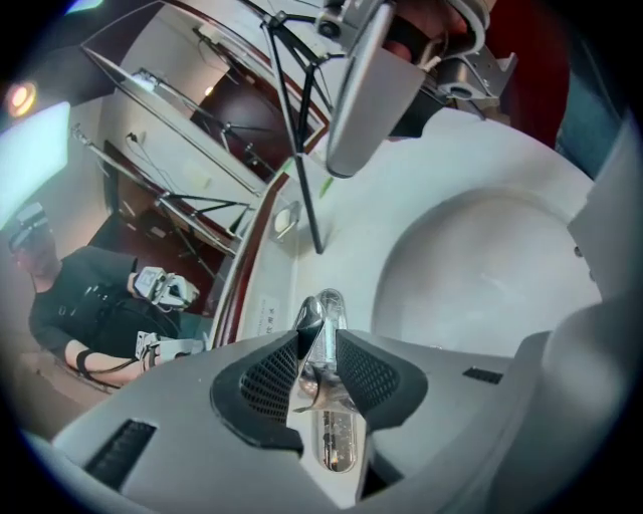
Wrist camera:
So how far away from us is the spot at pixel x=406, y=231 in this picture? Close to 220 millimetres.
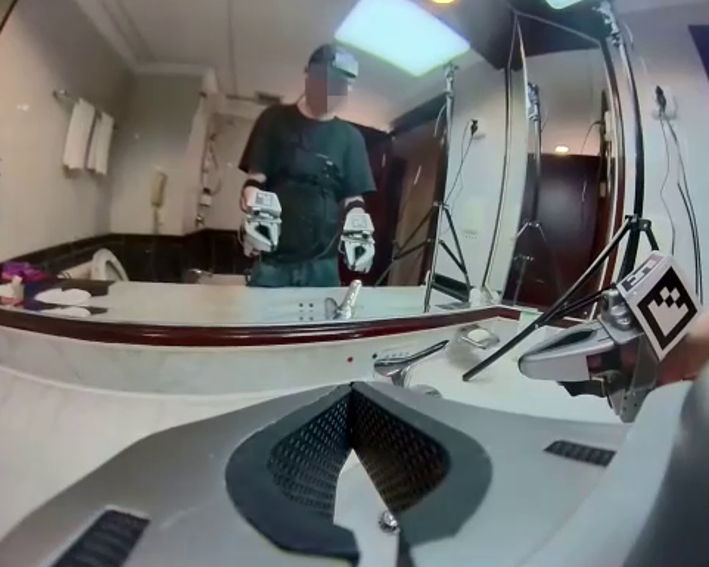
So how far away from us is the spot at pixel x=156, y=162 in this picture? Close to 1236 millimetres.
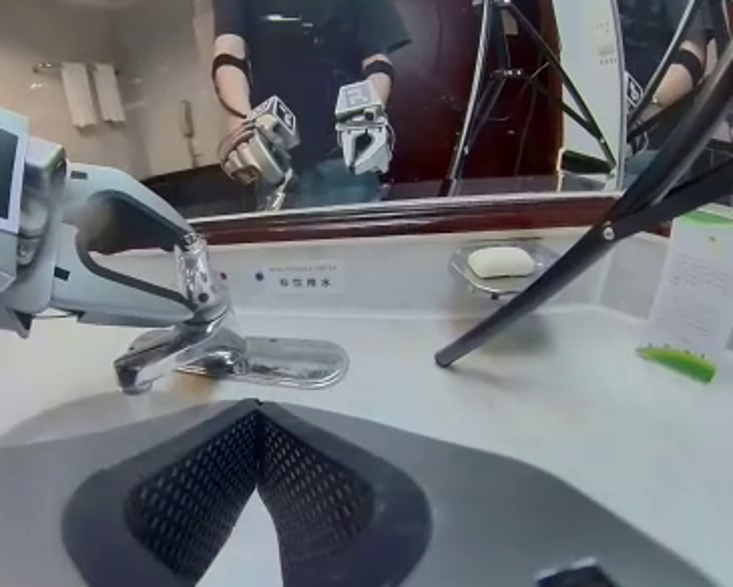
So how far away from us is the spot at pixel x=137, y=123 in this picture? Close to 1347 millimetres.
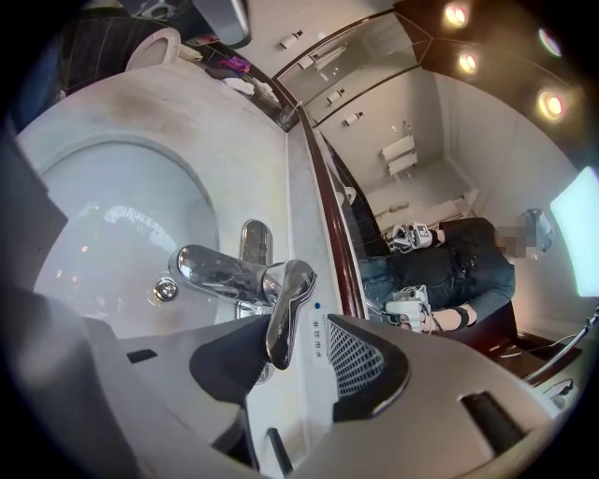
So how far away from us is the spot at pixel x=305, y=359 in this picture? Close to 205 millimetres.
